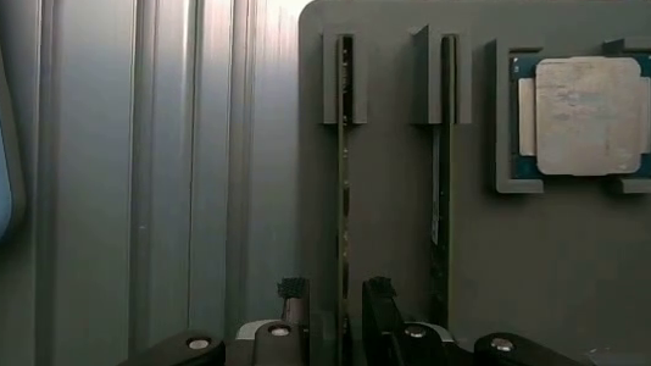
Operator: Hey, how wide's the square silver processor chip? [meters]
Robot: 0.043 m
Operator: Can you estimate how far the ram at pixel (343,198) is from the square silver processor chip at pixel (586,117)? [meters]
Robot: 0.094 m
